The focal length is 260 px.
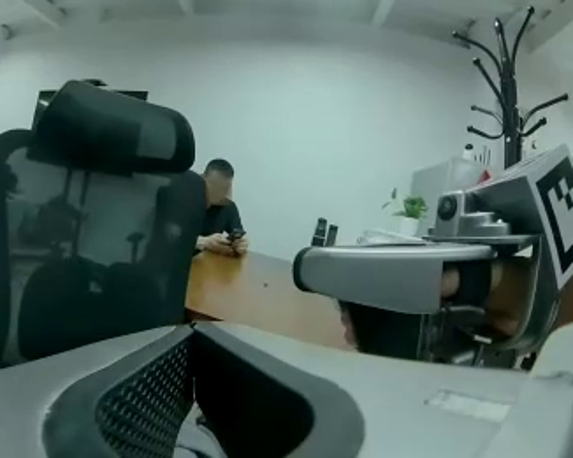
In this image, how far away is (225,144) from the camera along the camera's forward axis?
6.454 ft

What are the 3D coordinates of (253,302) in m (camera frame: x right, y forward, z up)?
(-0.089, 0.804, -0.222)

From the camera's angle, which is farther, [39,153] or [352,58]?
[352,58]

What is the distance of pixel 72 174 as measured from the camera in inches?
15.06

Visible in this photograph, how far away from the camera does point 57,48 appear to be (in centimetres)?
174.0

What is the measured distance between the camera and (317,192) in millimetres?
2037

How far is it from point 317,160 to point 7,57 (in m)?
4.067

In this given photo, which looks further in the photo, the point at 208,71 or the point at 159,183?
the point at 208,71

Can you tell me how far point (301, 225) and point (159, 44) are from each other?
2034 mm

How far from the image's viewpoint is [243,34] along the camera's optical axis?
189.1cm

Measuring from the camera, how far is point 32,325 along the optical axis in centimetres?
33.3

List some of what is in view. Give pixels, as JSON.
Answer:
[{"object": "coat rack", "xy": [505, 85]}]

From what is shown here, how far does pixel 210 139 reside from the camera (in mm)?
1954

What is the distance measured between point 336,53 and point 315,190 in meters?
1.123

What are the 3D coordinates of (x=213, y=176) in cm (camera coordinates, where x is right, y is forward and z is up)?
(-39.9, 144.0, 29.5)

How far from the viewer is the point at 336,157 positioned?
79.72 inches

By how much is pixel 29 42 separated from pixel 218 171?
3290 mm

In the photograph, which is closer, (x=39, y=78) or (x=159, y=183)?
(x=159, y=183)
